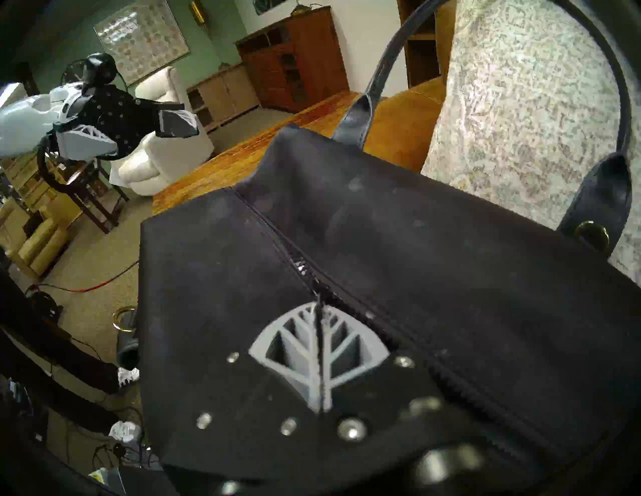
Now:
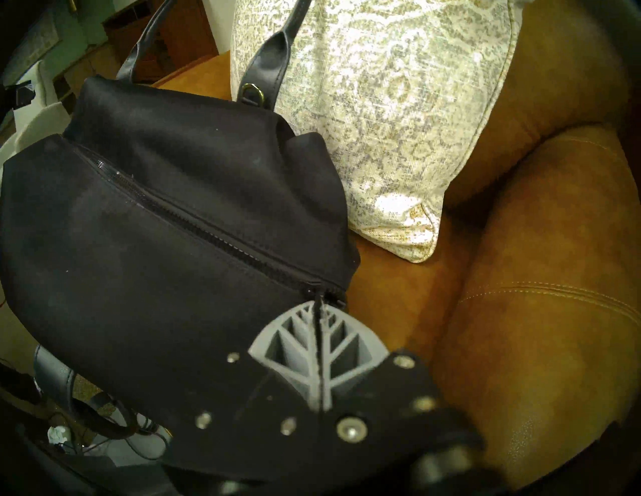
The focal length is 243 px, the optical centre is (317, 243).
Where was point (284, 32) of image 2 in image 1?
[623, 164]
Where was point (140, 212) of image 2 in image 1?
hidden
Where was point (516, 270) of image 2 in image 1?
out of view
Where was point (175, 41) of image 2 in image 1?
[309, 73]
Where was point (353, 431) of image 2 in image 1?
on the gripper
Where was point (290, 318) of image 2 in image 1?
on the gripper
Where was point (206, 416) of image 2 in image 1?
on the gripper
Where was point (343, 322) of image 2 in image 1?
on the gripper
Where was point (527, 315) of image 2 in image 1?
out of view
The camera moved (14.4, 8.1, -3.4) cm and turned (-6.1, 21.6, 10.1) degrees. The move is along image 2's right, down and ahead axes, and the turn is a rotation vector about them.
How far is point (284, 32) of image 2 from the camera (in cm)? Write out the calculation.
Match in image 1: (623, 164)
Lens distortion: too large to triangulate
Depth by eye: about 16.6 cm
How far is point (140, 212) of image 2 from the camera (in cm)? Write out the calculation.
Match in image 1: hidden, so can't triangulate
Depth by eye: about 16.1 cm
